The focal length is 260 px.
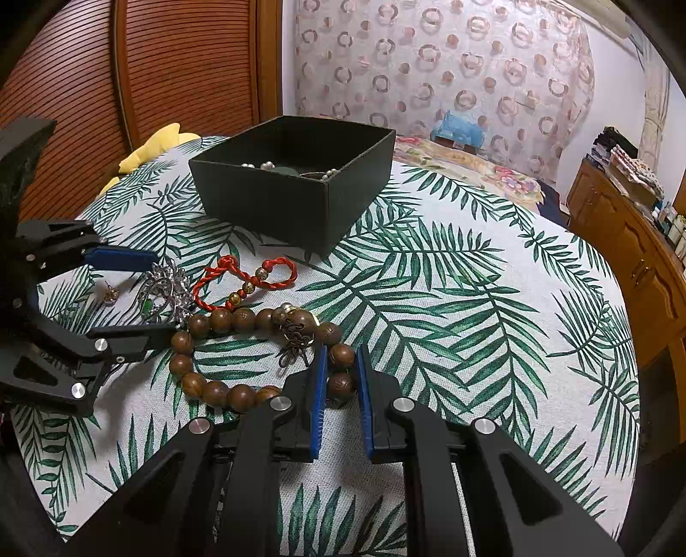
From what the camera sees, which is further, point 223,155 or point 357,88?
point 357,88

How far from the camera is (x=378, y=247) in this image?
185 millimetres

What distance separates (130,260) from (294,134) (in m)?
0.200

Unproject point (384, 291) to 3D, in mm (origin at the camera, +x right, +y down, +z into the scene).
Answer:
(26, 1, 159)

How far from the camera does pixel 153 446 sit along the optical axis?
0.299 feet

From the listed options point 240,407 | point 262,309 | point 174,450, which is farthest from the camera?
point 262,309

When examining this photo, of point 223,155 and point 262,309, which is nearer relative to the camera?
point 262,309

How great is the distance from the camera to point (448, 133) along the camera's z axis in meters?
1.541

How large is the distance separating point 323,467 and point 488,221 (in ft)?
0.773

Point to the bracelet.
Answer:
(240,355)

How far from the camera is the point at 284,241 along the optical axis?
18.4 centimetres

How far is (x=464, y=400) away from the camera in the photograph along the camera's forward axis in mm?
115

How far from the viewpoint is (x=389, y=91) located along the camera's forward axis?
5.089 ft

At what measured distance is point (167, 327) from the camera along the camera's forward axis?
0.121 metres

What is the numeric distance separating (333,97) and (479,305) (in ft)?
7.401

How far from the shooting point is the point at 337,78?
5.277 feet

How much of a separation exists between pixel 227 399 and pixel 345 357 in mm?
60

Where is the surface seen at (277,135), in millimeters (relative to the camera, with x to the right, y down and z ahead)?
(-68, -164, 242)
